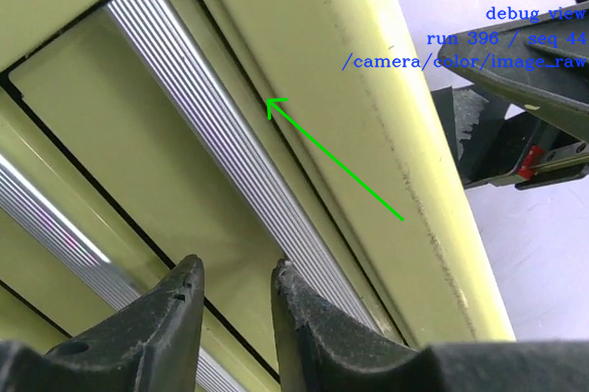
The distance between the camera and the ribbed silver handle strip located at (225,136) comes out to 11.6cm.
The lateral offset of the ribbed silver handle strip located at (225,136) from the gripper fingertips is 0.2cm to the left.
